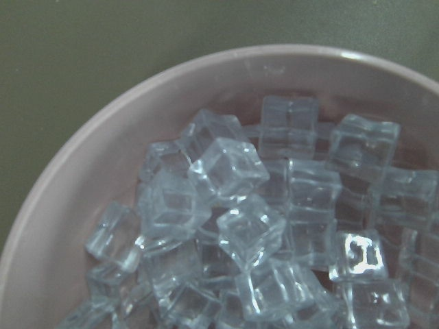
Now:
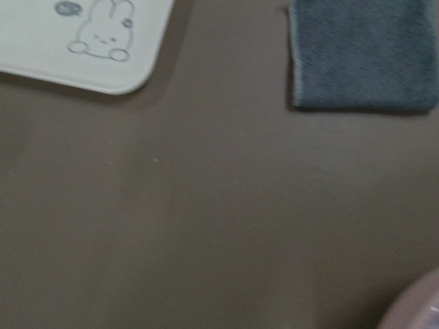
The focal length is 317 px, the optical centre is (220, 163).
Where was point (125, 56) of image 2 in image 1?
out of view
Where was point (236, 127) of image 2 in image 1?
out of view
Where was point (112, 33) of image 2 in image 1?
out of view
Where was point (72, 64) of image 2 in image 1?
out of view
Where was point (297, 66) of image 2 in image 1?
out of view
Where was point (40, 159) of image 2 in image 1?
out of view
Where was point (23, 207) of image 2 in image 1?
out of view
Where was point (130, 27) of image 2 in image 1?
out of view
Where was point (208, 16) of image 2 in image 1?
out of view
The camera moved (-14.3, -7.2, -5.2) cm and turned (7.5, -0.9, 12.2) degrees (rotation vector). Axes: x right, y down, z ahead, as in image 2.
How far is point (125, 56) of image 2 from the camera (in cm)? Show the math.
In image 1: out of view, so can't triangulate
Depth by eye ≈ 29.7 cm
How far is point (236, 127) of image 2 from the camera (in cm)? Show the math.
In image 1: out of view, so can't triangulate
Depth by eye ≈ 28.1 cm
